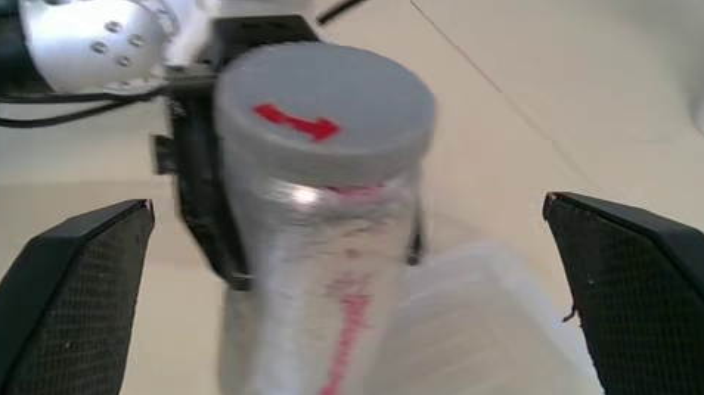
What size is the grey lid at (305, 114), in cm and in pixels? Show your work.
Physical size ≈ 4.5 cm
Edge pixels: (216, 114), (434, 114)
Size in pixels = 434 - 216 = 218 px
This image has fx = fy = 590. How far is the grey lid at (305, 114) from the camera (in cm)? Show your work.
Distance = focal length * physical size / size in pixels = 590 * 4.5 / 218 = 12.2 cm
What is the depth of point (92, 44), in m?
0.253
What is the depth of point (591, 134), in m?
0.445
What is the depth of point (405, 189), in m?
0.122
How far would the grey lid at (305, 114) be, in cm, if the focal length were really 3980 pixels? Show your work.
Distance = focal length * physical size / size in pixels = 3980 * 4.5 / 218 = 82.2 cm
